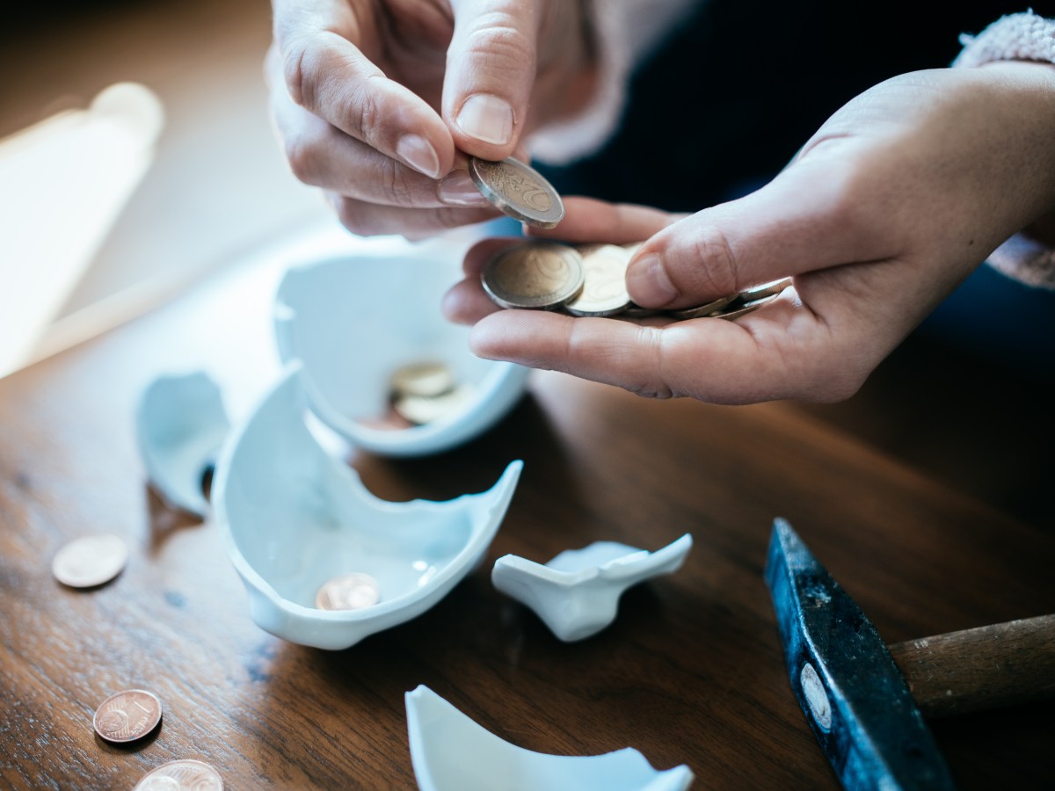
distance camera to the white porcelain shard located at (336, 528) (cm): 32.6
